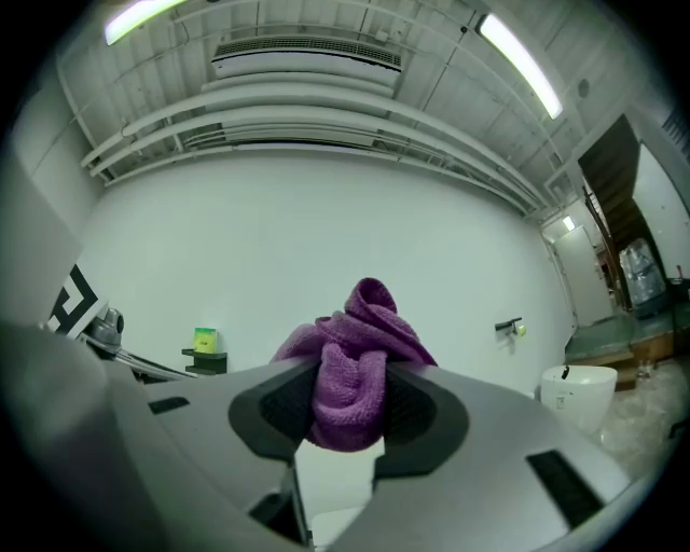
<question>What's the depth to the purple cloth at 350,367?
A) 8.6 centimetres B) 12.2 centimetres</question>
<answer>A)</answer>
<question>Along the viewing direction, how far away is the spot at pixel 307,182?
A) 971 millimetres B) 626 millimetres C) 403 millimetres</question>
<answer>A)</answer>
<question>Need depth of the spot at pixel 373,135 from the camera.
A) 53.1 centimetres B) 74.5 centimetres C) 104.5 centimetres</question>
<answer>C)</answer>
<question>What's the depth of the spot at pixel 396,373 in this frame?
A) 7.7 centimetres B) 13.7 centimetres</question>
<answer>A)</answer>
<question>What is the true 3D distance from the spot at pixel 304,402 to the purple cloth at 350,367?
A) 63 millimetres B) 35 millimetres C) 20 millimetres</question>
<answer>B)</answer>
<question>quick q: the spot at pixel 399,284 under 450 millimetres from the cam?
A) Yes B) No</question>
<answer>B)</answer>
